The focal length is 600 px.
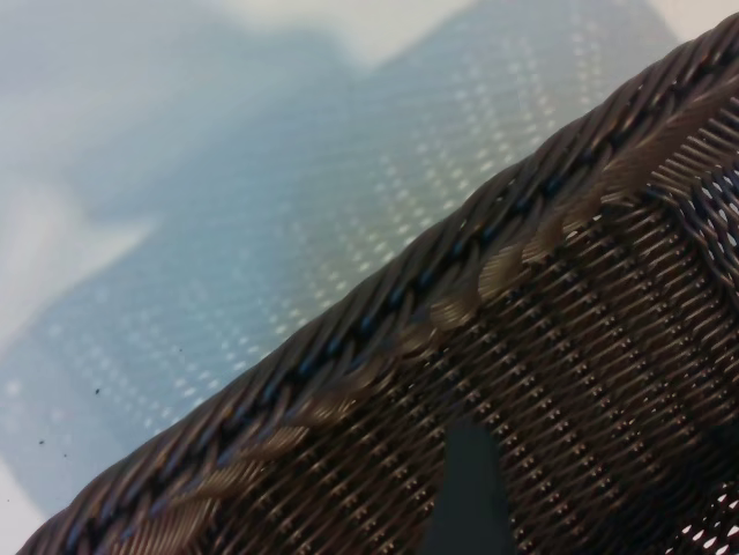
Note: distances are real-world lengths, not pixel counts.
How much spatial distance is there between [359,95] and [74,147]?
10.0 centimetres

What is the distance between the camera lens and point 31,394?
20.6cm

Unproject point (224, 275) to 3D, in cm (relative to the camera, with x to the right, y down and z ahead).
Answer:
(-5.5, 0.5, 21.4)

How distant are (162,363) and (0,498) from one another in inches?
2.69

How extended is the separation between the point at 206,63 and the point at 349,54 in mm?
50

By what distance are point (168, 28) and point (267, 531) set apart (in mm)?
180

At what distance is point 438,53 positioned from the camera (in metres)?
0.220

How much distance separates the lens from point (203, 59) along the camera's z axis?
0.210 meters

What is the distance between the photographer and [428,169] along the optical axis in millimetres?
222

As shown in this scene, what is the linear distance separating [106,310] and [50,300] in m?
0.019

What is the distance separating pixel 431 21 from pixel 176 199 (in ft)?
0.369

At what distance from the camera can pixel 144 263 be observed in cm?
21.0

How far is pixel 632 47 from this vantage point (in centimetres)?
23.0

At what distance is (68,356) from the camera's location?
20.8 centimetres

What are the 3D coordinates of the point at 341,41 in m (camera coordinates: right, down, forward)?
(-0.013, -0.079, 0.215)

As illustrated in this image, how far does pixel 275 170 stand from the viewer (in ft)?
0.704

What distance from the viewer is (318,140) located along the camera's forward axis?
21.6 cm

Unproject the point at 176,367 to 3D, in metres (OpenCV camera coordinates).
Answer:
(-0.071, 0.037, 0.213)
